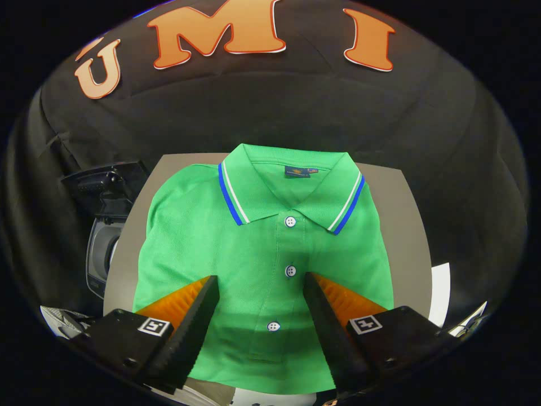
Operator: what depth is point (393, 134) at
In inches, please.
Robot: 17.8
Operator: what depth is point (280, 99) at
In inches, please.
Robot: 15.5
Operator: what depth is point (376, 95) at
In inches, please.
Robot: 13.5
